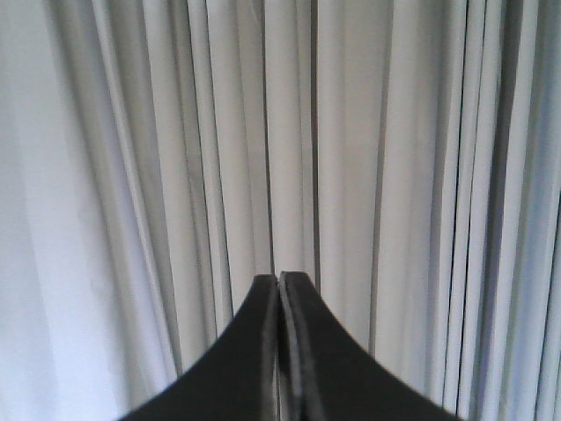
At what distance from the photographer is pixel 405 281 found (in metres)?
1.068

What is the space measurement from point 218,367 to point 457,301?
1097 millimetres

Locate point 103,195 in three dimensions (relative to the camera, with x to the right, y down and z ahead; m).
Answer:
(-0.382, -0.032, 0.942)

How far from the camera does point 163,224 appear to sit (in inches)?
40.14

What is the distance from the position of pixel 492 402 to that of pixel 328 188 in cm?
71.9

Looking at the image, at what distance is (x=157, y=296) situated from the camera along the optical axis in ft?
3.424

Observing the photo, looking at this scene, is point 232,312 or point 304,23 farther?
point 232,312

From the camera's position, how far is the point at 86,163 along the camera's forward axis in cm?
88.5

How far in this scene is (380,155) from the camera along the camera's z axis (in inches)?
38.94

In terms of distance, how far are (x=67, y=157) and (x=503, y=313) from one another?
104.9 cm

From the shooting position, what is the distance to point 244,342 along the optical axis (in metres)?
0.082

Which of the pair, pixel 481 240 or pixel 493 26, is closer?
pixel 493 26

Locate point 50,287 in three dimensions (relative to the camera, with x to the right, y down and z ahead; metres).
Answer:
(-0.488, 0.164, 0.937)

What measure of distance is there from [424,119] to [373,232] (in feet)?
0.948

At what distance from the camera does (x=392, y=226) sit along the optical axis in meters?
1.007

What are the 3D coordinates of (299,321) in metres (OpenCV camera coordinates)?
(0.004, 0.023, 0.091)

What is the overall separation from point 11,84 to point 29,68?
51mm

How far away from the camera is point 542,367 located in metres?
1.131

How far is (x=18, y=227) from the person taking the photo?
2.972ft

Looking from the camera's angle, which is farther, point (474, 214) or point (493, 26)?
point (474, 214)

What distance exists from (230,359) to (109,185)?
0.956 metres
